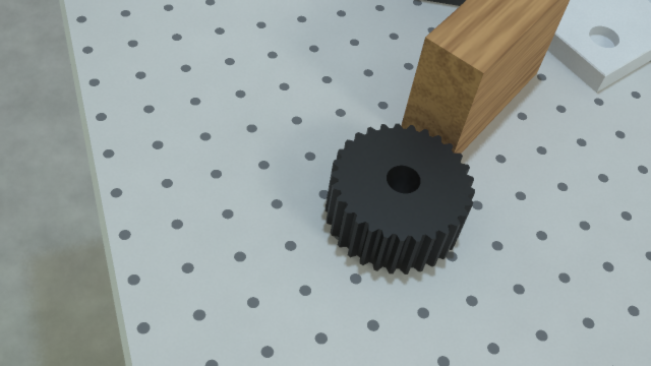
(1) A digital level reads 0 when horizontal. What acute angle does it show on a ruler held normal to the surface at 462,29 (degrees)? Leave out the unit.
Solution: 90
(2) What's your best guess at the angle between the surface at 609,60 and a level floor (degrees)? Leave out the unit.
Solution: 0
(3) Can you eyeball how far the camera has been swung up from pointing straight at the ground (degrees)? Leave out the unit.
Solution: 36
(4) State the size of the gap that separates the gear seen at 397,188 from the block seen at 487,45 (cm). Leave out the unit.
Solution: 0.8
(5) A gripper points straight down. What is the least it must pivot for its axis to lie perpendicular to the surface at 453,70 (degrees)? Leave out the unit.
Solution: 90
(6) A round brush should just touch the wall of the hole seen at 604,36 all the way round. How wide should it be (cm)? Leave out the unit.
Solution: 1.3
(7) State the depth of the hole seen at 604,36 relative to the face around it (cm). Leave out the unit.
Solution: 0.5
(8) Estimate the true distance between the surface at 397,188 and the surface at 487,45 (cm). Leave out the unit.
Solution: 5.8
